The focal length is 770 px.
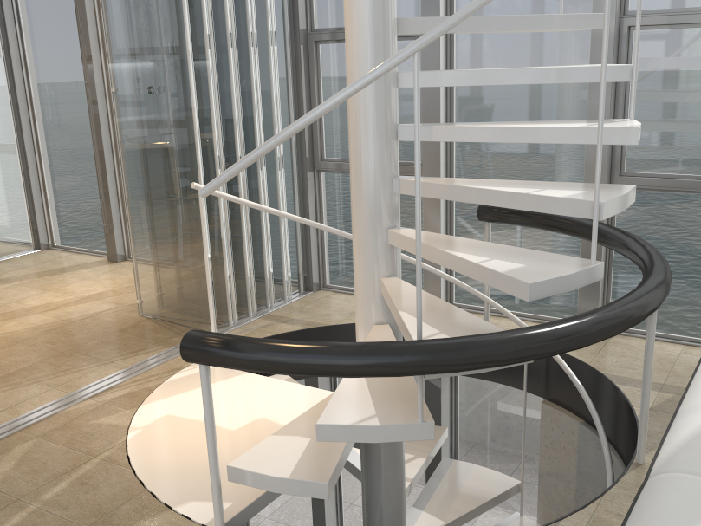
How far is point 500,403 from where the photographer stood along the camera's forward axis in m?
4.65

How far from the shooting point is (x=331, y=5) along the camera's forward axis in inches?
179

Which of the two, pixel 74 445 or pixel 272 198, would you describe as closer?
pixel 74 445

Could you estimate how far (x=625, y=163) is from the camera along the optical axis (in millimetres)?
3866

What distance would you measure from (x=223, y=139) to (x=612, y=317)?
8.26ft

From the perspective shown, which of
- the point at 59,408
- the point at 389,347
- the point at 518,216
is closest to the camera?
the point at 389,347

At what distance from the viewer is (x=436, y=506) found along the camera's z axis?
3.97 m

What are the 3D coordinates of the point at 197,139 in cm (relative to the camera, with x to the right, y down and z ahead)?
(-79, -64, 401)

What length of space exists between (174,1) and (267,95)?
82 centimetres

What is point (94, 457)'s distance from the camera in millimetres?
2990

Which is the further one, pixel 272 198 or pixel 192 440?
pixel 272 198

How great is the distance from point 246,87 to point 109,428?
81.8 inches

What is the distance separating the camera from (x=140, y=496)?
8.85 ft

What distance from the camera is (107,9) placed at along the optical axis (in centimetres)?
419

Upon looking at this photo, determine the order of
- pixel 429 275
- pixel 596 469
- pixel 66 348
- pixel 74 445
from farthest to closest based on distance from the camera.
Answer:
pixel 429 275 > pixel 66 348 > pixel 596 469 > pixel 74 445

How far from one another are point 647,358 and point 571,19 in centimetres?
139

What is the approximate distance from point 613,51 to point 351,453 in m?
2.31

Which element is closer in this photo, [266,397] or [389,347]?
[389,347]

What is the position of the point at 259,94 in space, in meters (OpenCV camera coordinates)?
(-0.51, -0.96, 4.39)

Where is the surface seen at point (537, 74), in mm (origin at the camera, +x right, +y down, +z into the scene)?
(709, -712, 2920)

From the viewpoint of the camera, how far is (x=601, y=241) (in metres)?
3.42

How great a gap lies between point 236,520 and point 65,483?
2.31 ft

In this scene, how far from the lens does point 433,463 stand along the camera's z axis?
4.80m
